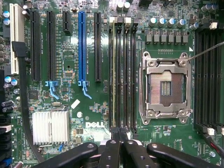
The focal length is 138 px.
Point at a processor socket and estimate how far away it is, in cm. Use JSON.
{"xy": [165, 87], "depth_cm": 19.4}
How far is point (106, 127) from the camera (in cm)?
19.2
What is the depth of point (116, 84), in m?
0.19
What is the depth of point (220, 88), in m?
0.20
